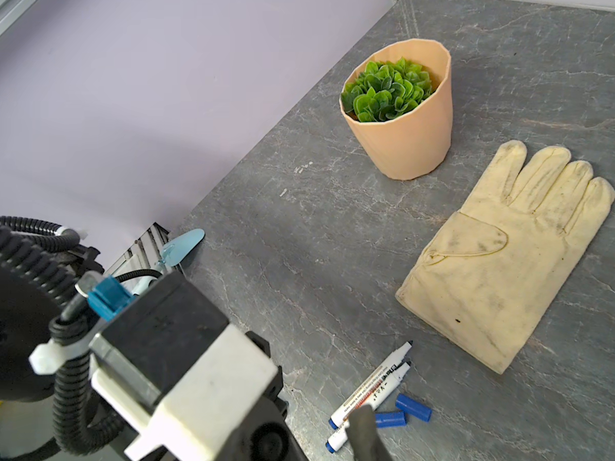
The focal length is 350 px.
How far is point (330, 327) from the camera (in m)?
0.446
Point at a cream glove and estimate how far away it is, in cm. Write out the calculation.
Pixel: (485, 279)
Edge pixels: (446, 337), (570, 155)
Size in pixels = sqrt((570 - 446)^2 + (337 - 155)^2) = 220 px
Physical size: about 23.8 cm
Depth = focal length * physical size / size in pixels = 350 * 23.8 / 220 = 37.9 cm
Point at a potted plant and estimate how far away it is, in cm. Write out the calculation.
Pixel: (396, 99)
Edge pixels: (342, 111), (451, 108)
Size in pixels = sqrt((451 - 342)^2 + (111 - 108)^2) = 109 px
Physical size: about 13.0 cm
Depth = focal length * physical size / size in pixels = 350 * 13.0 / 109 = 41.7 cm
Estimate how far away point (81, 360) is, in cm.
11.8
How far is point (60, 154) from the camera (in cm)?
60.2
